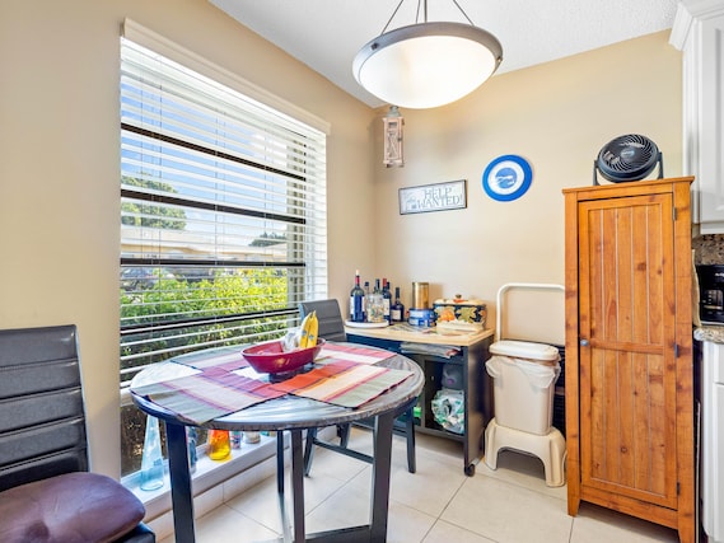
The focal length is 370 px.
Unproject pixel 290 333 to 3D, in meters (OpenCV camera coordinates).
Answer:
(-0.31, 0.27, 1.60)

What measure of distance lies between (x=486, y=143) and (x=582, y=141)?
613mm

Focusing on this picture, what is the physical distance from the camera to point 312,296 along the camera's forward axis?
278 cm

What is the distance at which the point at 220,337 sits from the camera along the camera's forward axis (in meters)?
2.11

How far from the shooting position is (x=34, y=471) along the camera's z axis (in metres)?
1.19

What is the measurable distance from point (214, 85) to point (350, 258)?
1573 mm

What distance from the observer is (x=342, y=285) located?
118 inches

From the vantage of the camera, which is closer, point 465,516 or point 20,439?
point 20,439

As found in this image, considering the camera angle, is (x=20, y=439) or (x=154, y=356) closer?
(x=20, y=439)

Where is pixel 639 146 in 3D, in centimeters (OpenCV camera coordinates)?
(137, -62, 191)

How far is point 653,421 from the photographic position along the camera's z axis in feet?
5.90

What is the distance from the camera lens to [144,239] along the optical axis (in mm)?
1735

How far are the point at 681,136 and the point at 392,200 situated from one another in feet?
6.26

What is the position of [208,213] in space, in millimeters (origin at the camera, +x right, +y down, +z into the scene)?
(-852, -324, 2017)

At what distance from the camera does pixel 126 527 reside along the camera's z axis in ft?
3.31

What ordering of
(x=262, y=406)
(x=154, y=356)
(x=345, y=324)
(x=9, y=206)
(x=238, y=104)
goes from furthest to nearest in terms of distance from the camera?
(x=345, y=324) → (x=238, y=104) → (x=154, y=356) → (x=9, y=206) → (x=262, y=406)

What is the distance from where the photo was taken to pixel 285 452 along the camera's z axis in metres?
2.22

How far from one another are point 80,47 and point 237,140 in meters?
0.83

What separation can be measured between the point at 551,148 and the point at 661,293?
4.14 feet

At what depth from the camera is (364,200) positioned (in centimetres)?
325

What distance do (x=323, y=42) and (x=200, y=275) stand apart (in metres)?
1.66

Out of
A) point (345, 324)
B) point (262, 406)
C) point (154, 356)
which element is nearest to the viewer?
point (262, 406)

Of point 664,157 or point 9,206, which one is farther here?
point 664,157
